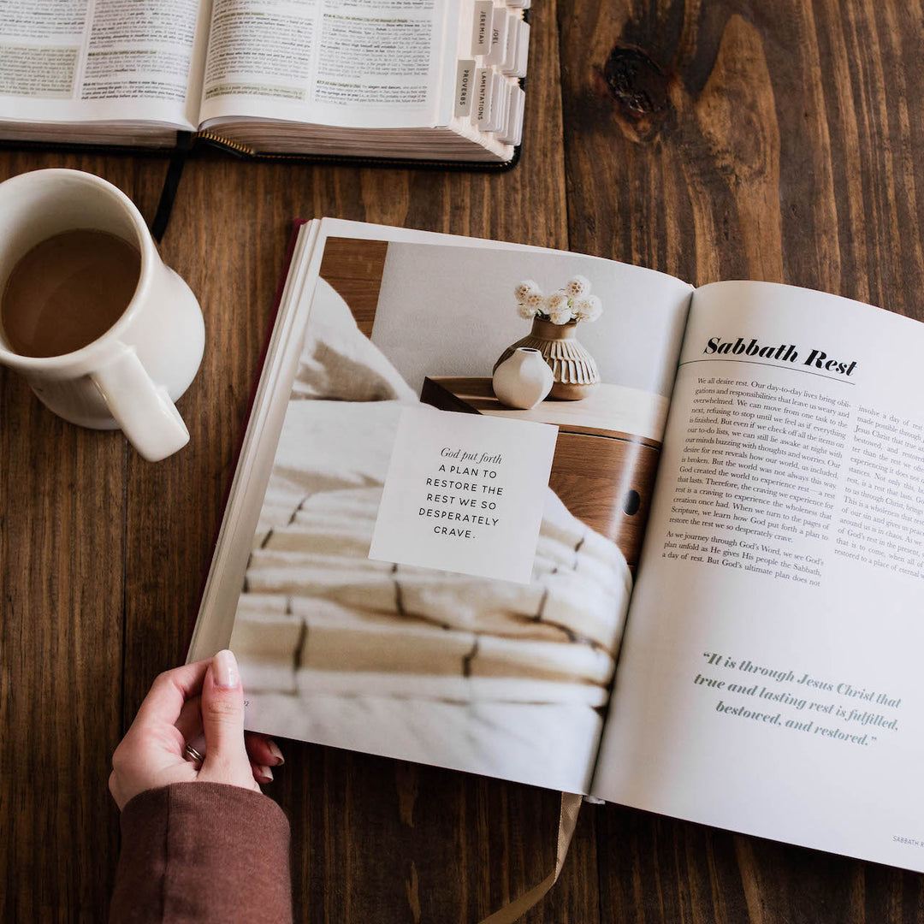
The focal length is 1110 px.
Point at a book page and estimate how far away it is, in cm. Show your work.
Position in the image: (462, 469)
Endpoints: (397, 755), (485, 242)
Apparent size = sqrt((485 - 397)^2 + (755 - 242)^2) = 520 px
Actual size: about 24.5 cm
Depth = focal length * actual size / apparent size = 1110 * 24.5 / 520 = 52.3 cm
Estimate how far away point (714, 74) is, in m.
0.590
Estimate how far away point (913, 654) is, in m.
0.509
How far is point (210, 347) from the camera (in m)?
0.563
